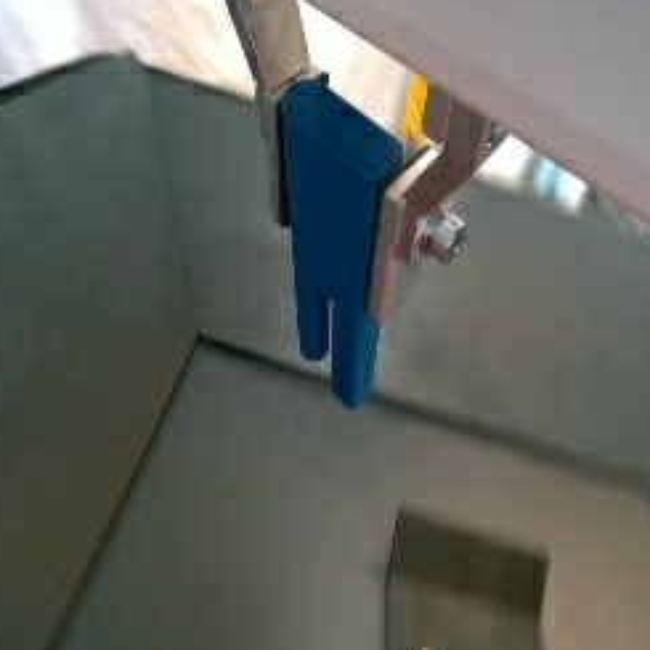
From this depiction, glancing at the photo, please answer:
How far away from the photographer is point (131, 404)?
0.327 metres

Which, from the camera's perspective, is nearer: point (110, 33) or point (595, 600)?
point (595, 600)

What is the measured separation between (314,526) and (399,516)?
68 mm

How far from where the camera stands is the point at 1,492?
0.232 m

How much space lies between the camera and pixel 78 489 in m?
0.272

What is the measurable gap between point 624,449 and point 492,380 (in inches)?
6.08

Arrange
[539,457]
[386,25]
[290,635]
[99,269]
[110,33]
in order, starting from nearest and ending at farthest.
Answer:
1. [386,25]
2. [290,635]
3. [99,269]
4. [539,457]
5. [110,33]

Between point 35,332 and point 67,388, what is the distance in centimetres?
3.5

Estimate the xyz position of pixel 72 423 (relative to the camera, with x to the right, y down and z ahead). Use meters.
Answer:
(-0.175, 0.051, 0.280)

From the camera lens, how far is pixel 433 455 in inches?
16.05

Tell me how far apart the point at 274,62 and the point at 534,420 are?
16.44 inches

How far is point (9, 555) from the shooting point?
0.228 m

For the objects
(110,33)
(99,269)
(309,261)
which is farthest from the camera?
(110,33)

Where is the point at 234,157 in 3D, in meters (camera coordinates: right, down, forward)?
(-0.097, -0.134, 0.444)

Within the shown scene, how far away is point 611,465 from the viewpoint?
1.456ft

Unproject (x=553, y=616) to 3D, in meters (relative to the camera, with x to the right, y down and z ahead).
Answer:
(0.181, 0.174, 0.330)

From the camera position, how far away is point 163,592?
0.274m

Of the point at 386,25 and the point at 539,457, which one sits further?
the point at 539,457

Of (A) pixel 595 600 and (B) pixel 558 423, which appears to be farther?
(B) pixel 558 423

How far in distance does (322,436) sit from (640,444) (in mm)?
345

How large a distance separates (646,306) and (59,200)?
1.907 ft

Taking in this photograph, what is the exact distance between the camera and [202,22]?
488mm

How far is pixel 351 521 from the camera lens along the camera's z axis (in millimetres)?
342
